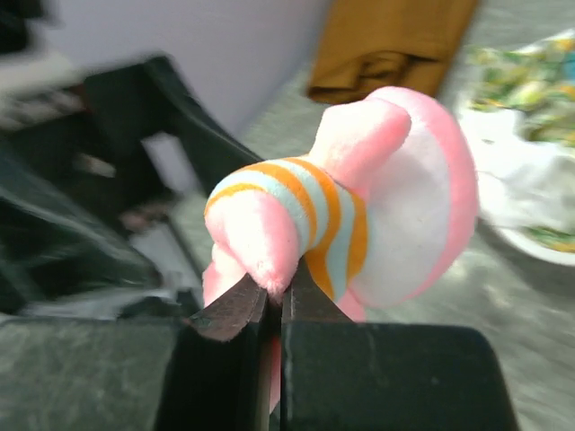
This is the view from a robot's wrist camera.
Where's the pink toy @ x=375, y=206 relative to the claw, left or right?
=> right
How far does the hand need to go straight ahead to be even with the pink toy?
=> around 2.0 cm
